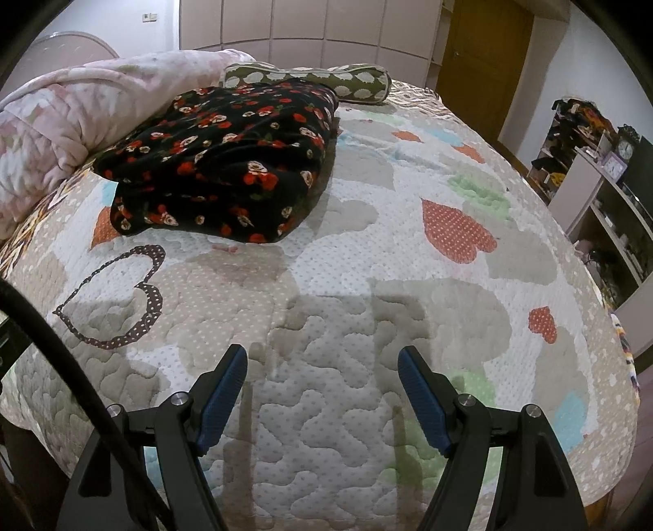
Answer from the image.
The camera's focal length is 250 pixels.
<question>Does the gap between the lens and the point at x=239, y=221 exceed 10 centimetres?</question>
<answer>yes</answer>
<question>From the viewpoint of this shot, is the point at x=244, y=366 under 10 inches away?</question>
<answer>yes</answer>
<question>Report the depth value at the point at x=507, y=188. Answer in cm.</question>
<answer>It's roughly 32.7 centimetres from the lens.</answer>
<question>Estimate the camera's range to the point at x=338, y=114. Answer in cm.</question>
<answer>About 44.2 centimetres.</answer>
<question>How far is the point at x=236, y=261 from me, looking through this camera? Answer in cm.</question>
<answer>18.7 centimetres.</answer>
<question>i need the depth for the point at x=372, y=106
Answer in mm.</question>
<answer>Close to 525 millimetres.</answer>
